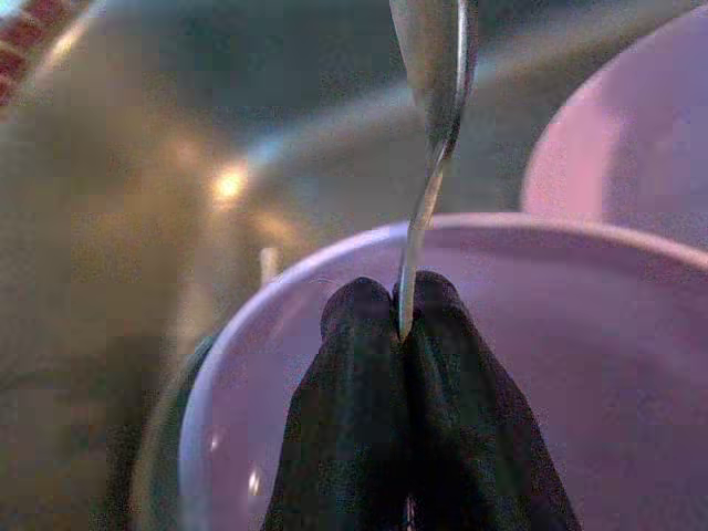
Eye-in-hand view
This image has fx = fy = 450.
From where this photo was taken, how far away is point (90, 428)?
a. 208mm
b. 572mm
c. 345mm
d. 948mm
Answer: a
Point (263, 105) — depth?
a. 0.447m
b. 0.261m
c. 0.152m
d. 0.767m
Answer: b
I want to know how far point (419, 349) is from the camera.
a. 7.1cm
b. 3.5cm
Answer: a
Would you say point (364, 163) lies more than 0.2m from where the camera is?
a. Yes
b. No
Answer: a
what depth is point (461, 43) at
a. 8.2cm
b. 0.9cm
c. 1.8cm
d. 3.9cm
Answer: a
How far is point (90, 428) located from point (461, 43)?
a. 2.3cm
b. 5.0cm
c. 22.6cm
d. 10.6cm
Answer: c
